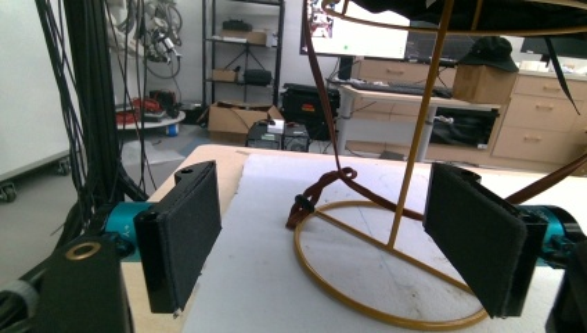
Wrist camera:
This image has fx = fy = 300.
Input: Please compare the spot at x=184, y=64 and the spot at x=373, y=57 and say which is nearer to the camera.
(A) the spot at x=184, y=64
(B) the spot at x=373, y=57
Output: (B) the spot at x=373, y=57
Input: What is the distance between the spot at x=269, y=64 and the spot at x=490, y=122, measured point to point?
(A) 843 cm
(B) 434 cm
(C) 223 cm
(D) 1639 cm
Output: (C) 223 cm
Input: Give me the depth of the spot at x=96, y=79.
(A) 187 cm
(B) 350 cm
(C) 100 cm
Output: (C) 100 cm
